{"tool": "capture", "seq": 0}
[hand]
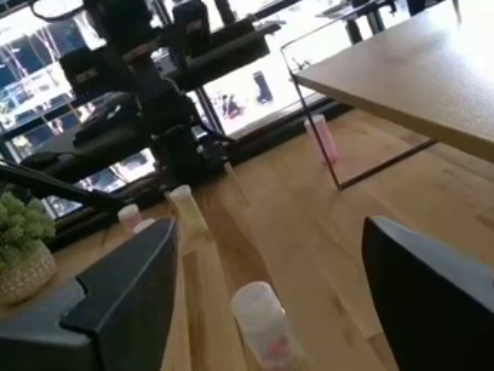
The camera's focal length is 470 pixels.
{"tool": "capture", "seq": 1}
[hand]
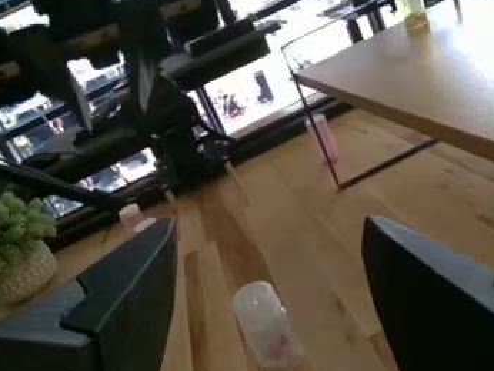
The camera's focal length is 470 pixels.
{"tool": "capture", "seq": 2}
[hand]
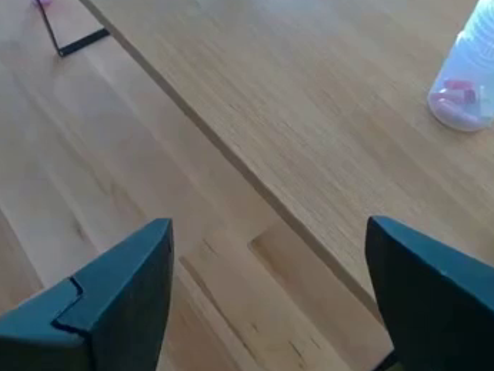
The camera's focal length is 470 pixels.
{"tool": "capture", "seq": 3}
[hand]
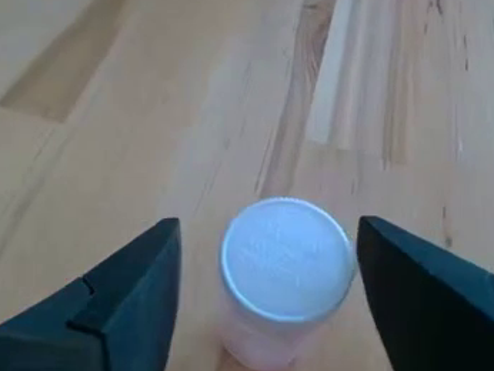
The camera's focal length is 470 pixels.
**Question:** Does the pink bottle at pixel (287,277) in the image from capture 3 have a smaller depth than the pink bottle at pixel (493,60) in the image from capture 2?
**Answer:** Yes

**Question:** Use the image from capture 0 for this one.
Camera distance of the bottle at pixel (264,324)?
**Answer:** ~12.4 inches

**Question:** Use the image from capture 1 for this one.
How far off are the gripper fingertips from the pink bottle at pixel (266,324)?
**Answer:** ~8.9 inches

